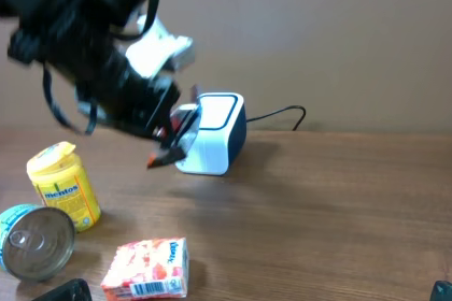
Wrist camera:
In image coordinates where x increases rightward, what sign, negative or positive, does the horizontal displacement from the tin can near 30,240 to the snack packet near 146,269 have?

Positive

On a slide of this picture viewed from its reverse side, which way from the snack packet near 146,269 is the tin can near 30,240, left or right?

Right

